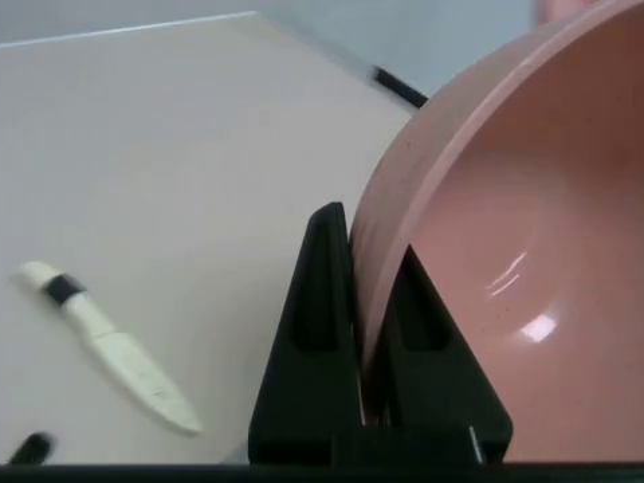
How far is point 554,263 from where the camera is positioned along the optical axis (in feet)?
0.53

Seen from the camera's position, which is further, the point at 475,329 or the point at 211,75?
the point at 211,75

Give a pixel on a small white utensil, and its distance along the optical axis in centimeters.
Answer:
(109, 350), 34.7 centimeters

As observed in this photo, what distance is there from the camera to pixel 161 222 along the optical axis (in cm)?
46.4

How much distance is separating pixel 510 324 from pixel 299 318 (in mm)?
105

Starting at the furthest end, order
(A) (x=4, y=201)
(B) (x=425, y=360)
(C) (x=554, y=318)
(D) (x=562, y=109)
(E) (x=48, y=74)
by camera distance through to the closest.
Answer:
1. (E) (x=48, y=74)
2. (A) (x=4, y=201)
3. (C) (x=554, y=318)
4. (D) (x=562, y=109)
5. (B) (x=425, y=360)

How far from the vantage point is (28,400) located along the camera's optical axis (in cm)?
31.6

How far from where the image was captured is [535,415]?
15.1cm

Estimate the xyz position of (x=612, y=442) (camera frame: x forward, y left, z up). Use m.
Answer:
(0.145, -0.097, -0.067)

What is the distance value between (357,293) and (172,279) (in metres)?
0.36

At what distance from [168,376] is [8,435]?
0.11m

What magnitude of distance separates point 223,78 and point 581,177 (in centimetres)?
64.9

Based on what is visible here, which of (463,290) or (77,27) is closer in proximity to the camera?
(463,290)

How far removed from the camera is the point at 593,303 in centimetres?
16.0

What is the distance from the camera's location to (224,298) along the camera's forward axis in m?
0.42

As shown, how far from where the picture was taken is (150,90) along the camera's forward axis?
62.4 cm

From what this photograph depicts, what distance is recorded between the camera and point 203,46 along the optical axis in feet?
2.49

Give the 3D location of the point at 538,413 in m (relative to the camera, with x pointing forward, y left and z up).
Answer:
(0.151, -0.076, -0.060)
